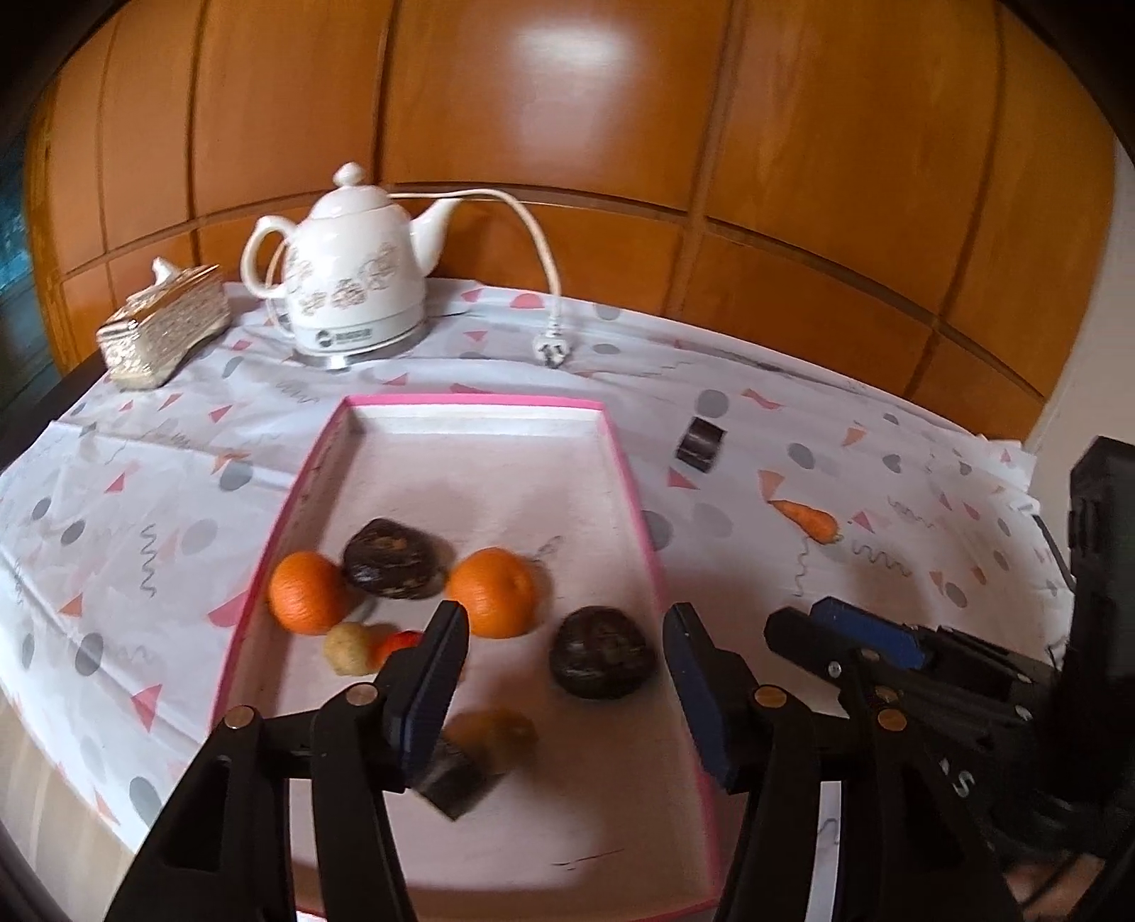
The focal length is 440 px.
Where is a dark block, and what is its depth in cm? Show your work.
Position in the image: (701, 444)
Endpoints: (690, 467), (712, 423)
Size in the image = sqrt((712 - 690)**2 + (467 - 423)**2) = 49 px
Physical size ~ 3.6 cm
Depth = focal length * physical size / size in the image = 440 * 3.6 / 49 = 32.3 cm
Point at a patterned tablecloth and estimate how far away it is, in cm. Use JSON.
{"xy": [887, 511], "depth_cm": 32.8}
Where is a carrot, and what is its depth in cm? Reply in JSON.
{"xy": [809, 522], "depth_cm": 28.4}
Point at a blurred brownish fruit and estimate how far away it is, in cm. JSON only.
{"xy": [497, 735], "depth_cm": 13.8}
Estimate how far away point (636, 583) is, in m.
0.22
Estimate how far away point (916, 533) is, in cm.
31.0
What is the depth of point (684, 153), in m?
0.35
